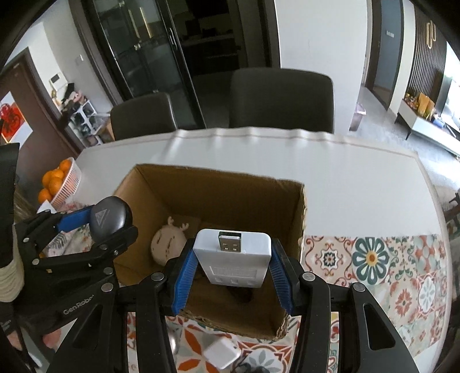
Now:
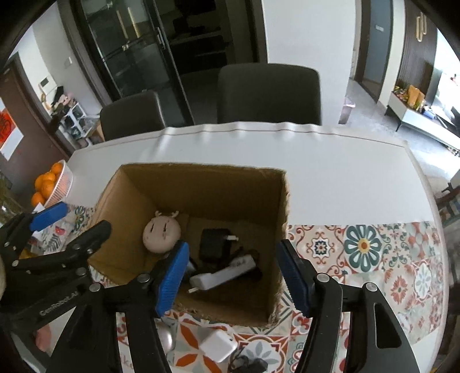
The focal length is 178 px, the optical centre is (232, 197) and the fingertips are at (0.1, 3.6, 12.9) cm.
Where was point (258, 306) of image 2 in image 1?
[264, 316]
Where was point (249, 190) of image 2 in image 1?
[263, 201]
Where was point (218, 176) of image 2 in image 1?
[236, 184]
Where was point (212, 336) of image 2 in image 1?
[216, 343]
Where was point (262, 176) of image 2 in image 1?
[280, 187]
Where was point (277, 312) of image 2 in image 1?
[285, 326]
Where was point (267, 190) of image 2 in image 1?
[283, 201]
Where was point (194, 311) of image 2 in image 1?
[201, 319]
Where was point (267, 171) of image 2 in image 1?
[286, 183]
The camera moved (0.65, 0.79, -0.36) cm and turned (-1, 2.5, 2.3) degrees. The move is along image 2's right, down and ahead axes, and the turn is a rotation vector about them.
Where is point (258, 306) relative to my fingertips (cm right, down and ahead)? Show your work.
Same point in image 1: (264, 316)
Lens distortion: too large to triangulate
Depth by eye ≈ 23.3 cm
Right of the camera ≈ 4.0 cm
Down from the camera ≈ 16.6 cm
Offset = (right, down, depth) - fingertips = (4.0, 16.6, 23.3) - (0.1, 3.6, 12.9) = (3.9, 13.0, 10.4) cm
Would closing now pinch that exact spot? no
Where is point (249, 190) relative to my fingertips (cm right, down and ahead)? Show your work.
Same point in image 1: (263, 201)
Lens distortion: small
Without the rotation = (263, 201) rotated by (1, -2.5, -2.3) degrees = (255, 197)
Parallax in y = 197 - 190 = 7 px, too small to triangulate
Depth by eye ≈ 21.3 cm
Right of the camera = (x - centre x) * depth / focal length = (249 - 232) * 21.3 / 178 = 2.0 cm
Down from the camera = (y - centre y) * depth / focal length = (190 - 197) * 21.3 / 178 = -0.8 cm
Offset = (right, down, depth) - fingertips = (2.0, -0.8, 21.3) - (0.1, 3.6, 12.9) = (1.9, -4.4, 8.4) cm
Would closing now pinch that exact spot? no
